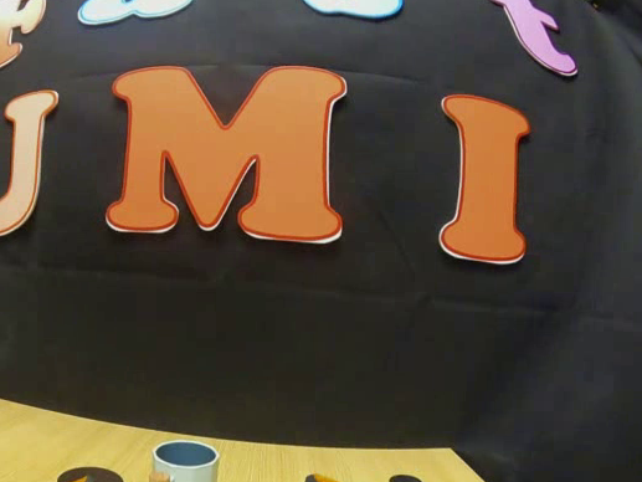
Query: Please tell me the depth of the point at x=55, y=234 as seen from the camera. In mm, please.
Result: 542 mm
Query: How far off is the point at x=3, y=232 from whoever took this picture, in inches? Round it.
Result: 21 in
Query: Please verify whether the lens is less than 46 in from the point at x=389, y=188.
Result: yes
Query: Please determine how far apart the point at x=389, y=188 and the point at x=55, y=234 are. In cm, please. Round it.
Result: 54 cm
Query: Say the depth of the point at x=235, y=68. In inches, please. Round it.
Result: 22 in
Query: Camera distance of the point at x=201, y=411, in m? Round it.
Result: 0.58 m
